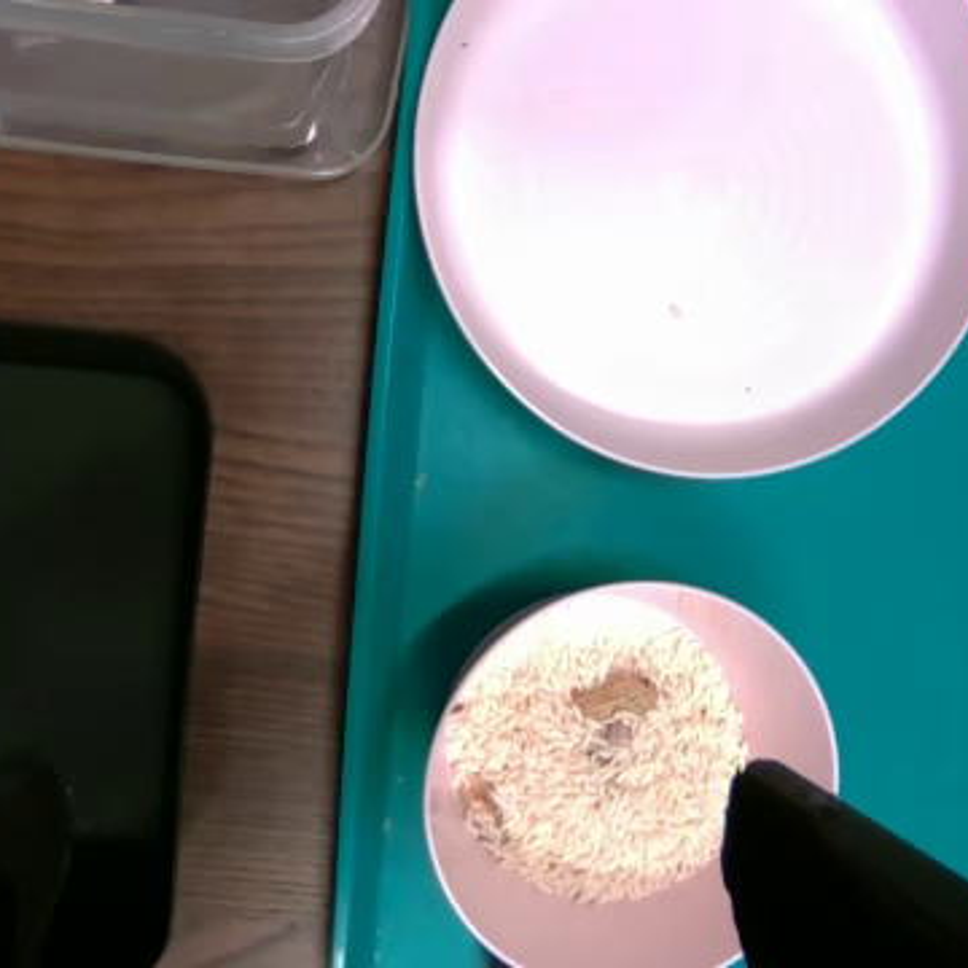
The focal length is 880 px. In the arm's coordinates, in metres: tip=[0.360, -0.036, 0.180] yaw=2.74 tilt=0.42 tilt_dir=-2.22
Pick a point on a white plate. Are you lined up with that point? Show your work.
White plate: at (716, 165)
Spot straight below the gripper: (333, 565)
Offset right in the picture ≈ 0.120 m
Offset up in the picture ≈ 0.128 m
Picture right, in the arm's axes = (cos(yaw), sin(yaw)) = (cos(2.74), sin(2.74)) = (-0.920, 0.391)
Picture up, in the arm's axes = (-sin(yaw), cos(yaw)) = (-0.391, -0.920)
Move = offset right × picture right + offset up × picture up = 0.120 × (-0.920, 0.391) + 0.128 × (-0.391, -0.920) = (-0.160, -0.071) m
Target = tip + move = (0.360, -0.036) + (-0.160, -0.071) = (0.200, -0.107) m
Distance to move = √((-0.160)² + (-0.071)²) = 0.175 m
Lined up (within 0.02 m)? 0.175 ≥ 0.02, so no
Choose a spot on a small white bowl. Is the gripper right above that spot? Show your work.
Small white bowl: at (670, 929)
Spot straight below the gripper: (333, 565)
Offset right in the picture ≈ 0.102 m
Offset up in the picture ≈ -0.108 m
Picture right, in the arm's axes = (cos(yaw), sin(yaw)) = (cos(2.74), sin(2.74)) = (-0.920, 0.391)
Picture up, in the arm's axes = (-sin(yaw), cos(yaw)) = (-0.391, -0.920)
Move = offset right × picture right + offset up × picture up = 0.102 × (-0.920, 0.391) + (-0.108) × (-0.391, -0.920) = (-0.052, 0.139) m
Target = tip + move = (0.360, -0.036) + (-0.052, 0.139) = (0.308, 0.103) m
Distance to move = √((-0.052)² + 0.139²) = 0.148 m
Lined up (within 0.02 m)? 0.148 ≥ 0.02, so no
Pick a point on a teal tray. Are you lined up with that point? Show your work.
Teal tray: at (926, 552)
Spot straight below the gripper: (333, 565)
Offset right in the picture ≈ 0.201 m
Offset up in the picture ≈ 0.004 m
Picture right, in the arm's axes = (cos(yaw), sin(yaw)) = (cos(2.74), sin(2.74)) = (-0.920, 0.391)
Picture up, in the arm's axes = (-sin(yaw), cos(yaw)) = (-0.391, -0.920)
Move = offset right × picture right + offset up × picture up = 0.201 × (-0.920, 0.391) + 0.004 × (-0.391, -0.920) = (-0.186, 0.075) m
Target = tip + move = (0.360, -0.036) + (-0.186, 0.075) = (0.174, 0.039) m
Distance to move = √((-0.186)² + 0.075²) = 0.201 m
Lined up (within 0.02 m)? 0.201 ≥ 0.02, so no
